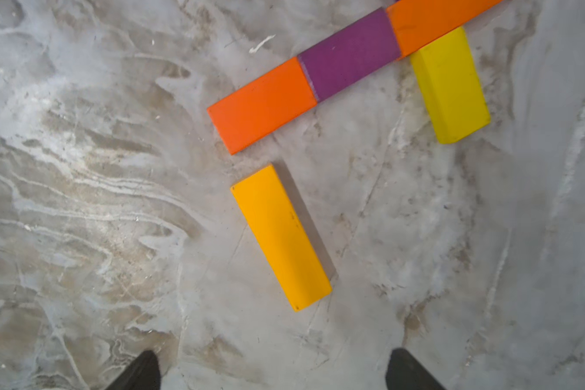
Determine the physical width of the yellow block located at [259, 192]. Roughly is fine. Spell it out.
=> three centimetres
What would a ruler say the purple block located at [360, 49] is, lengthwise? Roughly is fine. Spell it out.
=> six centimetres
What does the yellow block located at [259, 192] measure lengthwise? Roughly is fine. Spell it out.
=> nine centimetres
